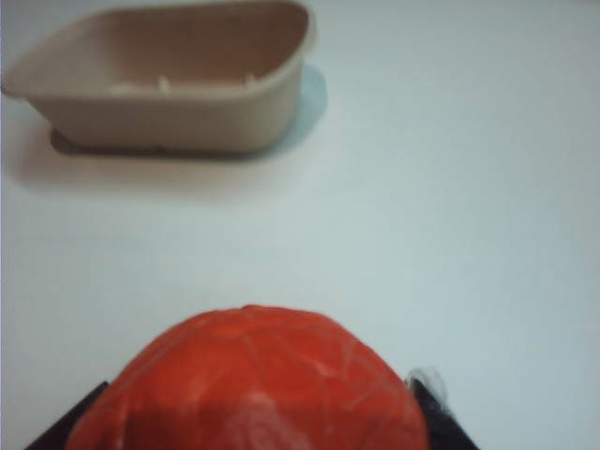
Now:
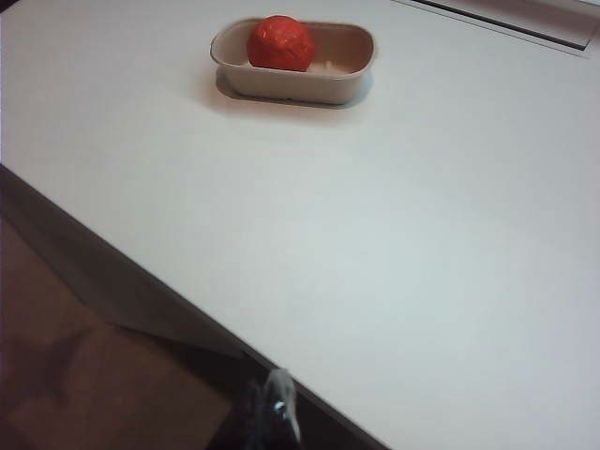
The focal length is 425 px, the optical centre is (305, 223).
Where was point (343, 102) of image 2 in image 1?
[260, 147]
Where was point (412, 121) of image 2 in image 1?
[399, 175]
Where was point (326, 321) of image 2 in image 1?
out of view
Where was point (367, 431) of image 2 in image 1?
out of view
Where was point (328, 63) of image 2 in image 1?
[250, 78]
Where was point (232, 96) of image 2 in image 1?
[67, 152]
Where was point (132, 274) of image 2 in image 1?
out of view
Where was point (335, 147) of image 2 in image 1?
[224, 249]
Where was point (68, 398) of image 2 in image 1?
out of view
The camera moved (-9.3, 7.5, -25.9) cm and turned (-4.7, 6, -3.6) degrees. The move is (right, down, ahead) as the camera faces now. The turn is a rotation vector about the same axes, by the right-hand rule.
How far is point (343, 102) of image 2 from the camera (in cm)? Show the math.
Same point in image 1: (260, 147)
Lens distortion: small
With the camera's turn undone = (260, 147) rotated by (4.7, -6, 3.6) degrees = (219, 105)
Disparity in x = 219 - 343 = -124 px
Pixels from centre = 219 - 305 = -86 px
Depth = (focal length × move right - pixels from centre × move ahead) / disparity = (425 × (-9.3) - (-86) × (-25.9)) / (-124) = (-3952.5 - 2227.4) / (-124) = -6179.9 / (-124) = 49.8 cm
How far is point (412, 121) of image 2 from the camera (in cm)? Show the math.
Same point in image 1: (399, 175)
Lens distortion: small
With the camera's turn undone = (399, 175) rotated by (4.7, -6, 3.6) degrees = (358, 145)
Disparity in x = 358 - 412 = -54 px
Pixels from centre = 358 - 305 = 53 px
Depth = (focal length × move right - pixels from centre × move ahead) / disparity = (425 × (-9.3) - 53 × (-25.9)) / (-54) = (-3952.5 - (-1372.7)) / (-54) = -2579.8 / (-54) = 47.8 cm
